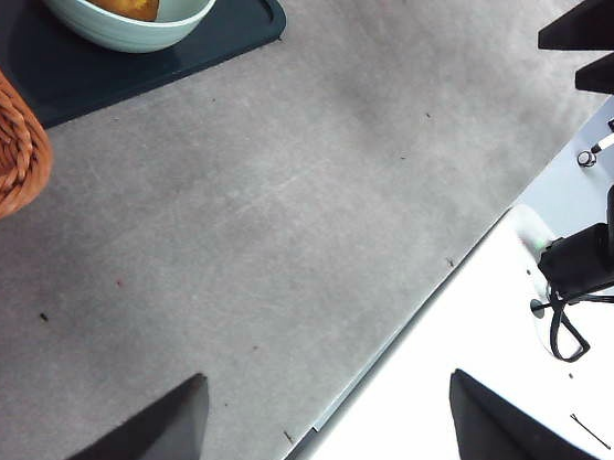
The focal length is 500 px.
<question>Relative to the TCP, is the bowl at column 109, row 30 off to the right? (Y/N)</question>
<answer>N</answer>
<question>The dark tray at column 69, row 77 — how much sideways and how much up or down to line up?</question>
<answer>169mm to the left and 71mm up, then it's aligned.</answer>
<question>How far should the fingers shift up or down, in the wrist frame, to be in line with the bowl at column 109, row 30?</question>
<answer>Estimate: 97mm up.</answer>
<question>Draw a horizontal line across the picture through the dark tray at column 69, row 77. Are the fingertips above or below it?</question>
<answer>The fingertips appear below the dark tray at column 69, row 77 in the picture.</answer>
